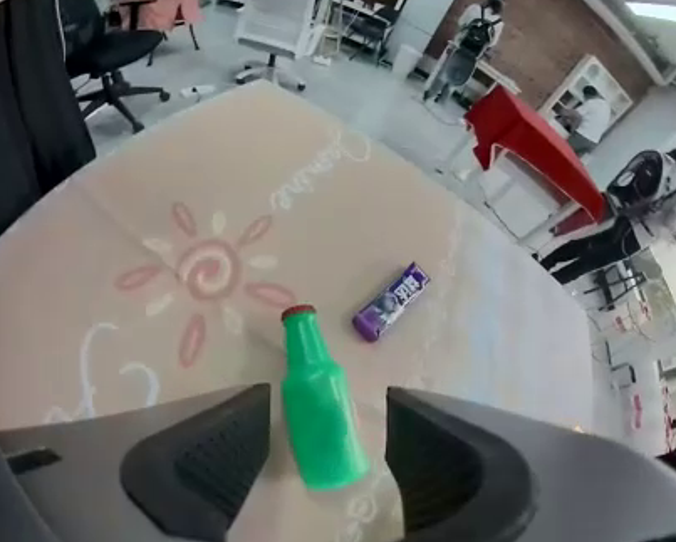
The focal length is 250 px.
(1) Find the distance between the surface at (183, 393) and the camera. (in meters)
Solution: Maybe 0.115 meters.
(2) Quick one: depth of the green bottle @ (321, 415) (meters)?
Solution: Around 0.108 meters.
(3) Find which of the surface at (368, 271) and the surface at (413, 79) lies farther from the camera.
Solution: The surface at (413, 79) lies farther out.
